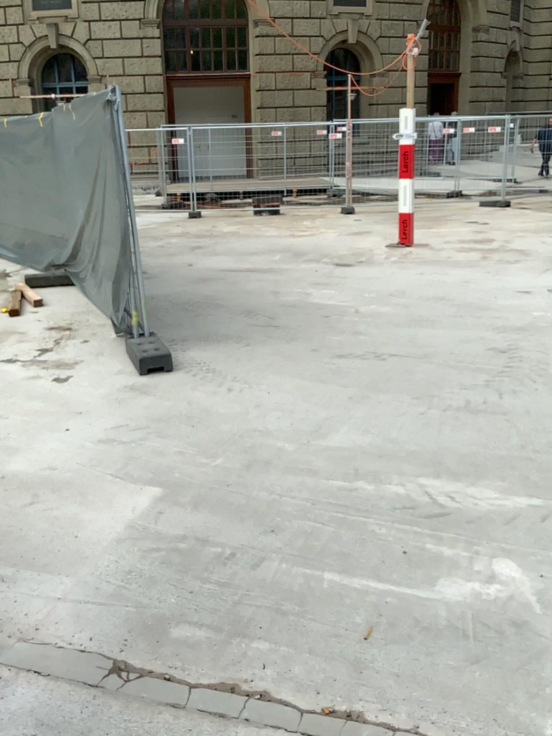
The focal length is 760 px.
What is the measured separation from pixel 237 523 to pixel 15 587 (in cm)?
95

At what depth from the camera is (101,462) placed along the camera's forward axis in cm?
397

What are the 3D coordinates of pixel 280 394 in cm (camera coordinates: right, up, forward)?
(3, -17, 494)

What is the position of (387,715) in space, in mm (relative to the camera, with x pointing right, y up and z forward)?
(319, -997, 2242)

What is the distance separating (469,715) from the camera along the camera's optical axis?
225 centimetres

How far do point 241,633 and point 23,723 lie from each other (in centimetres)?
75

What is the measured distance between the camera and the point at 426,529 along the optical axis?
10.8ft

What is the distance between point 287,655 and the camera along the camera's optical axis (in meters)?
2.50

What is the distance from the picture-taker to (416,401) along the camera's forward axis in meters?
4.82

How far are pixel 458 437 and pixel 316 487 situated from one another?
3.36 feet

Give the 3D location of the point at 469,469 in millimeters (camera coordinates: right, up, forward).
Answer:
(968, -507, 3861)

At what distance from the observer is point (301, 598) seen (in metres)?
2.81

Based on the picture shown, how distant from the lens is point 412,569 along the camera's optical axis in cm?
299

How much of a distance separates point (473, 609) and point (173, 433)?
2098 mm

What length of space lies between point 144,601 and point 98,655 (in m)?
0.33

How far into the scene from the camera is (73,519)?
339 cm

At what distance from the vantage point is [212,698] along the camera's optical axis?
229 centimetres
